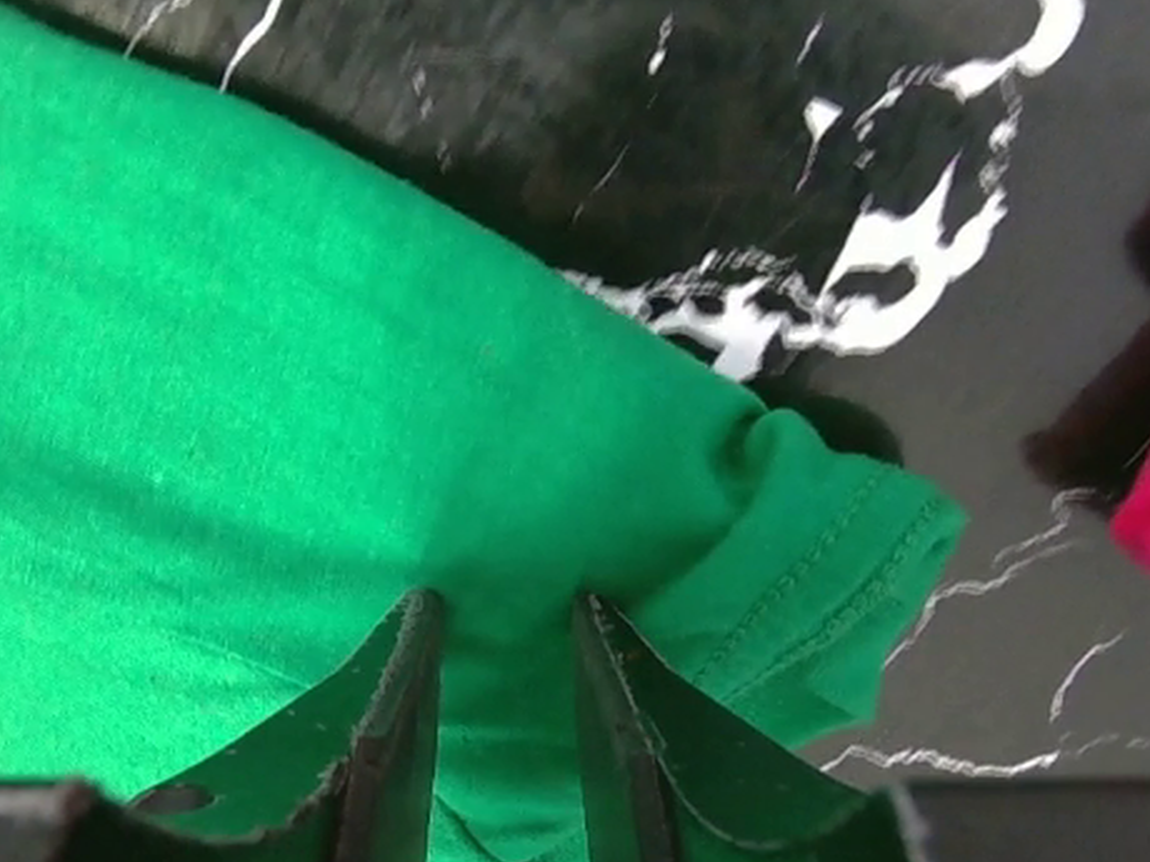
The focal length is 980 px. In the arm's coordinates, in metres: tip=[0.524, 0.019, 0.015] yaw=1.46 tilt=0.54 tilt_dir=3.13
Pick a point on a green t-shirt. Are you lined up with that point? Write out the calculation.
Green t-shirt: pixel (108, 388)
Going straight down, the gripper lands at: (503, 612)
Error right in the picture ≈ -0.057 m
Error up in the picture ≈ 0.034 m
Picture right, in the arm's axes = (cos(yaw), sin(yaw)) = (cos(1.46), sin(1.46)) = (0.111, 0.994)
Picture up, in the arm's axes = (-sin(yaw), cos(yaw)) = (-0.994, 0.111)
Move = error right × picture right + error up × picture up = -0.057 × (0.111, 0.994) + 0.034 × (-0.994, 0.111) = (-0.040, -0.053) m
Goal = tip + move = (0.524, 0.019) + (-0.040, -0.053) = (0.484, -0.034) m
Length of the move = √((-0.040)² + (-0.053)²) = 0.066 m
Lined up (within 0.02 m)? 0.066 ≥ 0.02, so no
